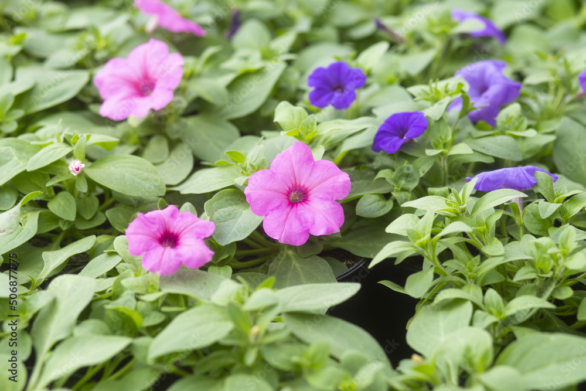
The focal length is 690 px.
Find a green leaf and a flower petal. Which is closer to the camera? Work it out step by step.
Green leaf: pixel (336, 335), depth ≈ 37.4 cm
Flower petal: pixel (286, 225), depth ≈ 42.4 cm
Depths: 37.4 < 42.4
Closer to the camera: green leaf
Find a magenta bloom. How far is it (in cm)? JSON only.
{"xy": [298, 196], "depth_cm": 43.8}
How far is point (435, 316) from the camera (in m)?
0.389
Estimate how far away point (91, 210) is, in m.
0.476
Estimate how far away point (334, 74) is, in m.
0.513
